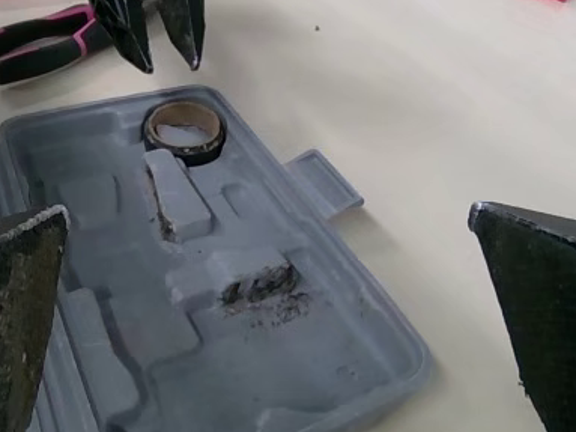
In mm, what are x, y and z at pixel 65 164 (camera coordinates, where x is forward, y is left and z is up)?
(278, 110, 25)

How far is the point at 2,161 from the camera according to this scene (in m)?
0.262

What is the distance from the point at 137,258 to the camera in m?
0.242

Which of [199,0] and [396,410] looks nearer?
[396,410]

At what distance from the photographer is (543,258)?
0.086 meters

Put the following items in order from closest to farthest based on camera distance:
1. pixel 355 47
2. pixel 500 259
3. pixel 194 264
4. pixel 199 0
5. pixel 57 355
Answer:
1. pixel 500 259
2. pixel 57 355
3. pixel 194 264
4. pixel 199 0
5. pixel 355 47

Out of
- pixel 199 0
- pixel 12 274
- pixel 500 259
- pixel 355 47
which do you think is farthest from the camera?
pixel 355 47

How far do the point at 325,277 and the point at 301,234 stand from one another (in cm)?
2.3

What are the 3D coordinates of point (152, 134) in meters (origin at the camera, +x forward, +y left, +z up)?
(0.292, 0.069, 0.042)

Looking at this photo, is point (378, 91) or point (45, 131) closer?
point (45, 131)

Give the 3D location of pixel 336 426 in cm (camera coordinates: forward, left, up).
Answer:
(19.5, -1.5, -6.7)

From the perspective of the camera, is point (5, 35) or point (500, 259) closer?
point (500, 259)

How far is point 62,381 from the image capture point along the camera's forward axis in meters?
0.185

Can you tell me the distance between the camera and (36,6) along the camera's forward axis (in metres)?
0.406

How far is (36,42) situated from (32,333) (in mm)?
339

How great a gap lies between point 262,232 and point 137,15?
11.5cm

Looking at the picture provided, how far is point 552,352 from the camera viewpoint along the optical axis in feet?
0.280

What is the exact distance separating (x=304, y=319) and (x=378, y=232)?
6.3cm

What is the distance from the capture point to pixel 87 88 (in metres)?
0.337

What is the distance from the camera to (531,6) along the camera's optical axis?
1.693ft

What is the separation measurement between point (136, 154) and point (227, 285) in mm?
98

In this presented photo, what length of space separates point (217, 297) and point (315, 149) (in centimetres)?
9.4

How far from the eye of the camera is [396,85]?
380 mm
